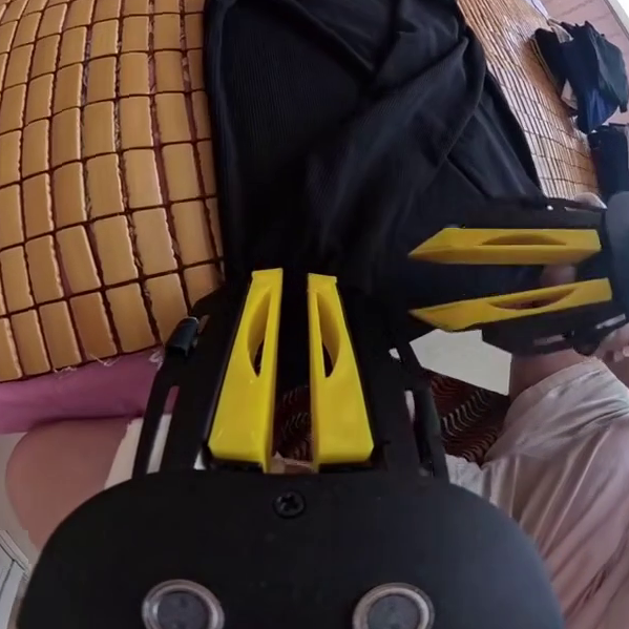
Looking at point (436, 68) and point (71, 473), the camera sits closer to point (71, 473).
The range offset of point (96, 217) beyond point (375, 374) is 5.6 cm.
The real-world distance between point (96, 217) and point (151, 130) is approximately 6.6 cm.
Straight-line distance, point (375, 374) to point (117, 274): 15.0 cm.
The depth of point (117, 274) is 14.6 cm.
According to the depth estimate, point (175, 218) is 16.0 cm from the camera.
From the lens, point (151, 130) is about 14.6 cm away.
